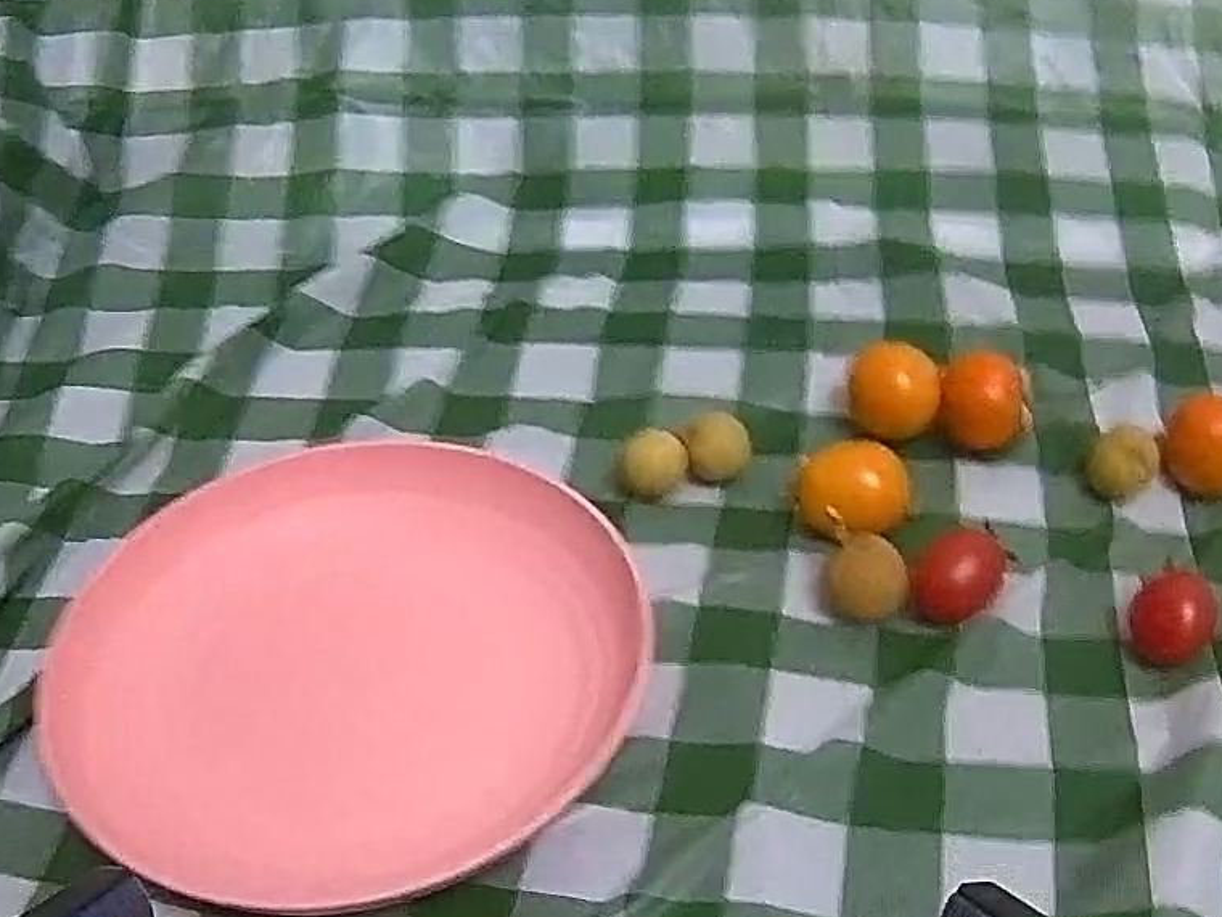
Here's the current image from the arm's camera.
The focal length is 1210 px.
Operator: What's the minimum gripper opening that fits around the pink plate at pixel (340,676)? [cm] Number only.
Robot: 19.4
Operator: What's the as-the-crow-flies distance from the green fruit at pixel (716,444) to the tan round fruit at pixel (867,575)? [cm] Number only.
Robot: 8.8
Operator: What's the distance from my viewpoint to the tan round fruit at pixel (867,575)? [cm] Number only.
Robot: 38.2
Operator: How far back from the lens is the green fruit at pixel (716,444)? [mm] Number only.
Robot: 443
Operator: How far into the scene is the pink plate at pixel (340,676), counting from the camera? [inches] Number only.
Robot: 15.2
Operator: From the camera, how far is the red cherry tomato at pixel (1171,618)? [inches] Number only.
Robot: 13.7
